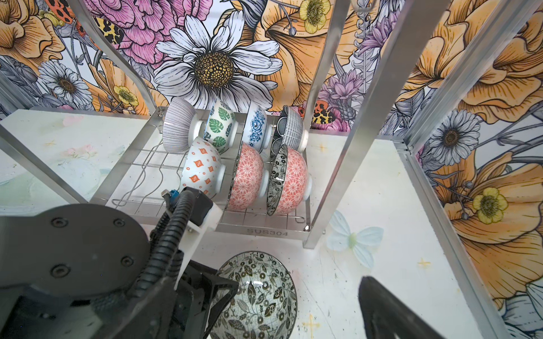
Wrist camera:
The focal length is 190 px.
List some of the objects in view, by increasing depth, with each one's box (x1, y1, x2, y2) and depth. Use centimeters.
1. red floral bowl: [274, 147, 312, 215], 27.9 cm
2. black patterned bowl: [210, 251, 297, 339], 28.2 cm
3. red floral bowl: [227, 142, 269, 211], 28.6 cm
4. black patterned bowl: [266, 145, 288, 216], 28.8 cm
5. orange diamond patterned bowl: [179, 137, 226, 197], 29.0 cm
6. black patterned bowl: [270, 106, 309, 159], 35.2 cm
7. blue floral bowl: [242, 106, 273, 152], 36.3 cm

